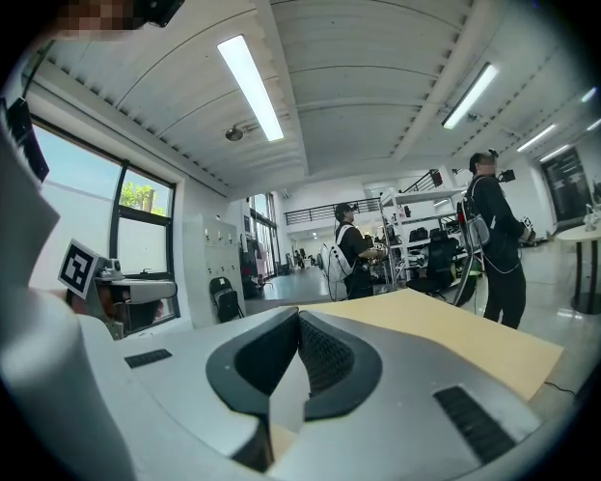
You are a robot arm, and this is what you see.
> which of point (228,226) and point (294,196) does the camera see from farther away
point (294,196)
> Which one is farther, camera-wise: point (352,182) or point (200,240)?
point (352,182)
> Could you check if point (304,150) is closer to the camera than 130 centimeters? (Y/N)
N.
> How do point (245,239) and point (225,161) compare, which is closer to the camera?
point (225,161)
